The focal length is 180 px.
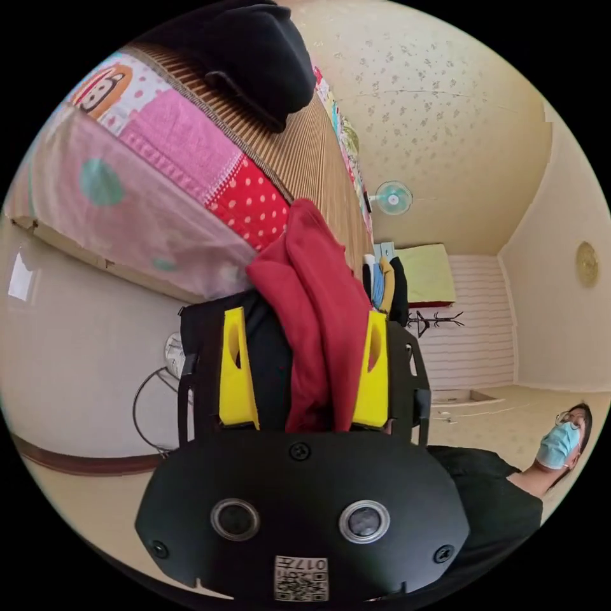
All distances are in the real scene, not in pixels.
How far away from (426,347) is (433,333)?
0.30m

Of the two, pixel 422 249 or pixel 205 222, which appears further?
pixel 422 249

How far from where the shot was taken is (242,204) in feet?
0.66

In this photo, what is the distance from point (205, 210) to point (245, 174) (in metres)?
0.07

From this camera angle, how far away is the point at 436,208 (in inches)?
81.46

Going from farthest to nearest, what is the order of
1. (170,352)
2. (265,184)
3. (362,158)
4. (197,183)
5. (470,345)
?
(470,345) → (362,158) → (170,352) → (265,184) → (197,183)

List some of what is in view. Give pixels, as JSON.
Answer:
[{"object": "person", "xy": [561, 446]}, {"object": "black garment", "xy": [260, 56]}, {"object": "red long sleeve", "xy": [318, 287]}]

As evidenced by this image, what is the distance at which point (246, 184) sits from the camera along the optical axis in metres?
0.19

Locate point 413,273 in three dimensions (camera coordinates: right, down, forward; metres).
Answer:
(1.911, -0.726, 2.962)

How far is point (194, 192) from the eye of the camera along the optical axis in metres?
0.15

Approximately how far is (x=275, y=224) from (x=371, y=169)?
233.4 centimetres

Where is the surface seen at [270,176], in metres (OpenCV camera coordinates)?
(-0.057, -0.194, 0.210)

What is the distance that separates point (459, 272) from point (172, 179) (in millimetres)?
4285

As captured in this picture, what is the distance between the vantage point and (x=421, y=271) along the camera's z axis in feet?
9.54

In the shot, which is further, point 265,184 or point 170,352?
point 170,352

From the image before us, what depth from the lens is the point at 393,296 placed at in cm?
106.3

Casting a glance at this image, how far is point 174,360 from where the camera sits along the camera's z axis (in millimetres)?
582

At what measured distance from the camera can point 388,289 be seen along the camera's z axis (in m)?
1.07
